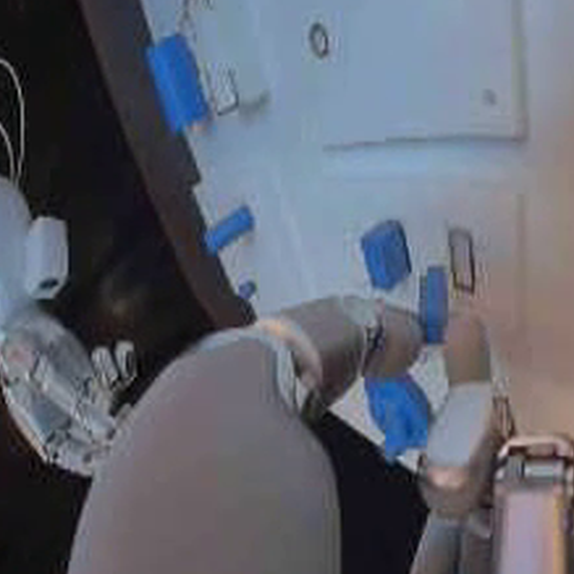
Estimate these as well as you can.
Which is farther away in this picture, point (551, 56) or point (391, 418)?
point (391, 418)

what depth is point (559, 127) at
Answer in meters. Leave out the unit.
0.086

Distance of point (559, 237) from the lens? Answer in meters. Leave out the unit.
0.099

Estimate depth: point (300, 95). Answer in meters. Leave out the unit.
0.186

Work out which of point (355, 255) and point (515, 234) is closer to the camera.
point (515, 234)

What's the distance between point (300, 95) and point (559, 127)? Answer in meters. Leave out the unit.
0.130

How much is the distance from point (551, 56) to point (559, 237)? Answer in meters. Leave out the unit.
0.049

